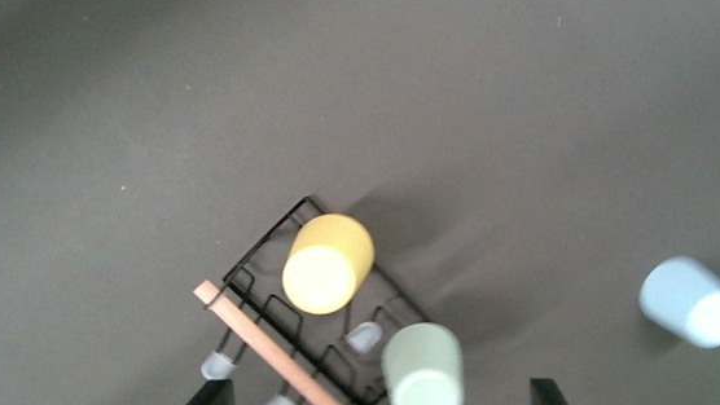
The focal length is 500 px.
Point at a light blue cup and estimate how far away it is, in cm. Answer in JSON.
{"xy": [692, 303], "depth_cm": 49.7}
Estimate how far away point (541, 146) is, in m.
0.531
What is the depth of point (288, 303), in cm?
55.5
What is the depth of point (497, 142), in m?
0.528
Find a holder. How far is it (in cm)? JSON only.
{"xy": [266, 249], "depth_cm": 54.1}
